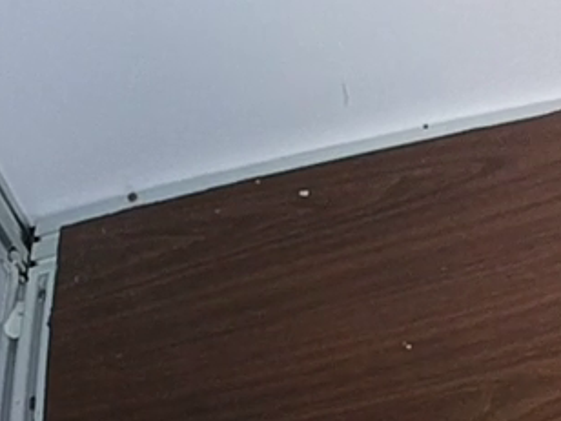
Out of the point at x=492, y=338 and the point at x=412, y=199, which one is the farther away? The point at x=412, y=199
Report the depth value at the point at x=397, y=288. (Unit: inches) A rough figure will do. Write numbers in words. Fifteen inches
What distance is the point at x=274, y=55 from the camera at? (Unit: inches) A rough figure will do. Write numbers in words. Eighteen inches
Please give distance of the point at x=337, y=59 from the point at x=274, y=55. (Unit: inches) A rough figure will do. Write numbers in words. Two inches
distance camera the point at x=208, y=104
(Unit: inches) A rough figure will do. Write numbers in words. Nineteen inches
